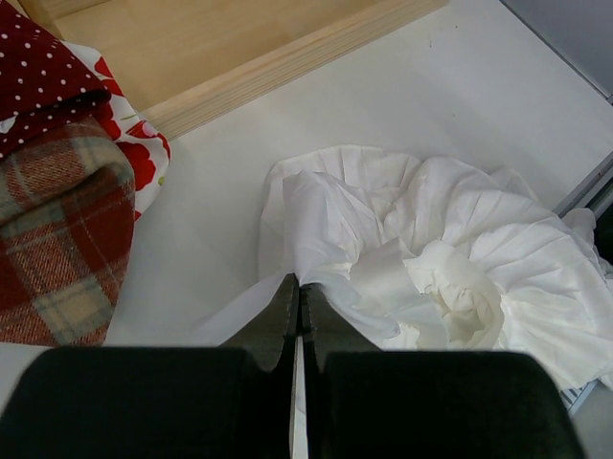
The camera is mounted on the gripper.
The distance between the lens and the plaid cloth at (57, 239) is 27.5 centimetres.
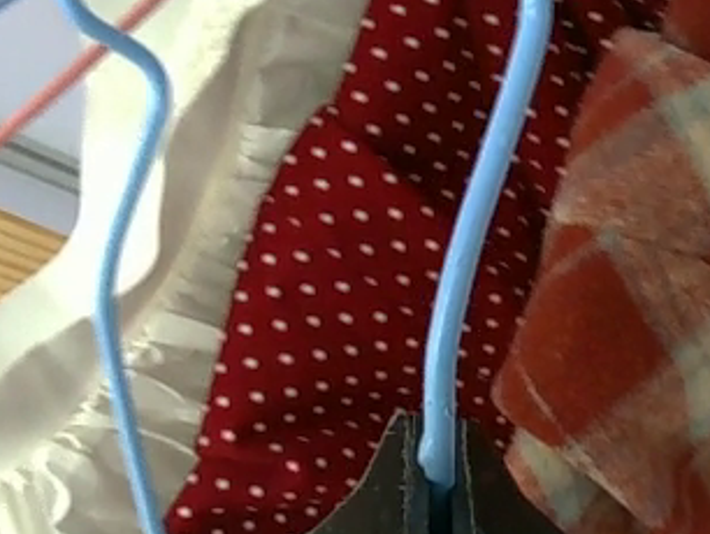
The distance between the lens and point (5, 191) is 96.2 centimetres.
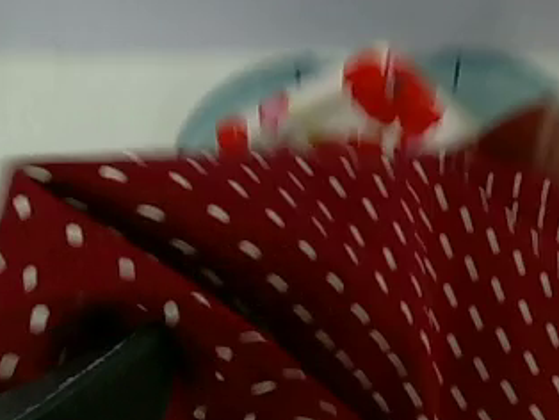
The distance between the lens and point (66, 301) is 13.7 centimetres.
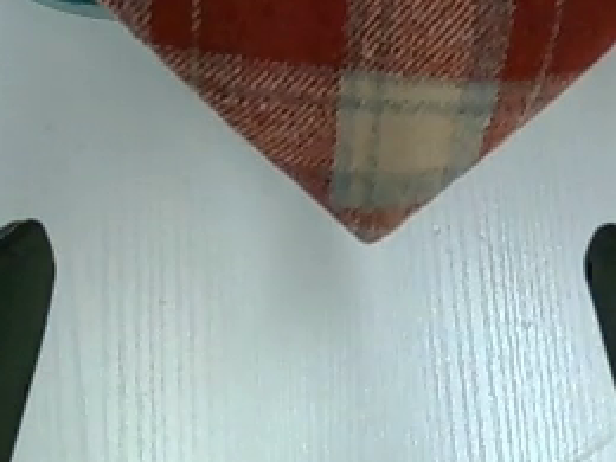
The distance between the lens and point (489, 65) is 23.0 centimetres.
